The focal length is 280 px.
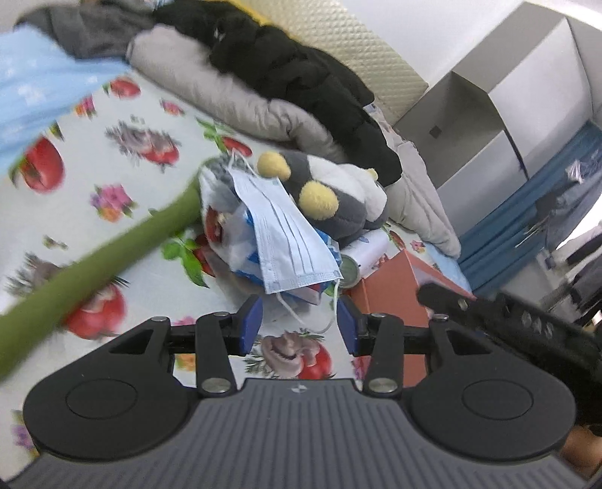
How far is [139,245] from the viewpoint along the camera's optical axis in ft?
0.81

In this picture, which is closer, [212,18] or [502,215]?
[212,18]

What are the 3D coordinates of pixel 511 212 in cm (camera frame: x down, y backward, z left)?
(-21.2, -200.0, -188.9)

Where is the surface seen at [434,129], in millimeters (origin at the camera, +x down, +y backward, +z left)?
(-874, -2013, -1102)

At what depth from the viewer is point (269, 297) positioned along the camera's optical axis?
338mm

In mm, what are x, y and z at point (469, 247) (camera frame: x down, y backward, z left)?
(102, -2287, -1574)

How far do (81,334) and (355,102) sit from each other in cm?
66.7

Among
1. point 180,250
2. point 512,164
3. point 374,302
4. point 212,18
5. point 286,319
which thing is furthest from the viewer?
point 512,164

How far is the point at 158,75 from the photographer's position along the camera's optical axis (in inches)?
17.78

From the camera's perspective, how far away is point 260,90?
590 mm

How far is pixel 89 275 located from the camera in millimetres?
190

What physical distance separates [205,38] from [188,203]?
52.6 cm

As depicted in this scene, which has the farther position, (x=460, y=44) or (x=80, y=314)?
(x=460, y=44)

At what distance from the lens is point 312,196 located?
0.38 m

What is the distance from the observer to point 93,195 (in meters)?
0.25

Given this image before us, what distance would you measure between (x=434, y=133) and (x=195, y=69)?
82.40 inches

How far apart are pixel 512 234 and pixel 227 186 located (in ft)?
8.14

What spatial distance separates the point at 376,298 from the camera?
40.7cm

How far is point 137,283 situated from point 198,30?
0.67 m

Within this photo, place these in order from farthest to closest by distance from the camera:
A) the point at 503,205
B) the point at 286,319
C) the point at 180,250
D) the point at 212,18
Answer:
the point at 503,205 > the point at 212,18 > the point at 286,319 > the point at 180,250

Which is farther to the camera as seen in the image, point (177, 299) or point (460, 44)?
point (460, 44)

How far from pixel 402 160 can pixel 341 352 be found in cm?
100.1

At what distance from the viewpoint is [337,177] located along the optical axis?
0.44 meters
